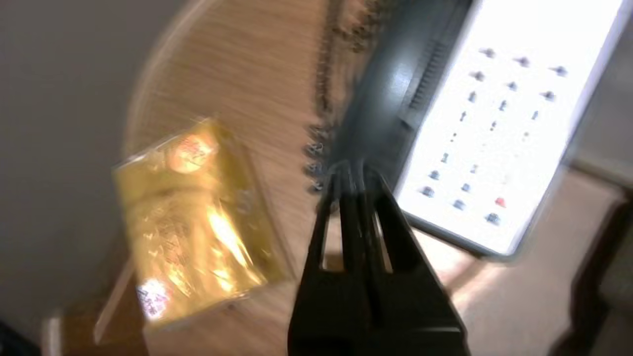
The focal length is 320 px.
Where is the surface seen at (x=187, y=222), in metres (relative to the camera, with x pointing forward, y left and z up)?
(0.248, 0.105, -0.035)

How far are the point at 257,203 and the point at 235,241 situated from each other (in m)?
0.049

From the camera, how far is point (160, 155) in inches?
10.42

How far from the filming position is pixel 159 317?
233mm

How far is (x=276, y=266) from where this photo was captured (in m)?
0.262

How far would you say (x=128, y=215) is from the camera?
25.0 cm

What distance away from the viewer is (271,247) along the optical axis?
0.273m

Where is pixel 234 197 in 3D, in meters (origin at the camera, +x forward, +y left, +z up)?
(0.262, 0.071, -0.015)

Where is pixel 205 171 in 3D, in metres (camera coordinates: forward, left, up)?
(0.260, 0.094, 0.006)

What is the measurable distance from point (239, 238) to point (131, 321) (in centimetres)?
22.2

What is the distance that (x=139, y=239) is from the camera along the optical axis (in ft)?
0.809

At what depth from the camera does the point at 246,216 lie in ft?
0.870

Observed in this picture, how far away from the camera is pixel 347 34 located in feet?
0.964

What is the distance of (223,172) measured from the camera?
0.863 ft

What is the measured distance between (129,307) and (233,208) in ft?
0.722
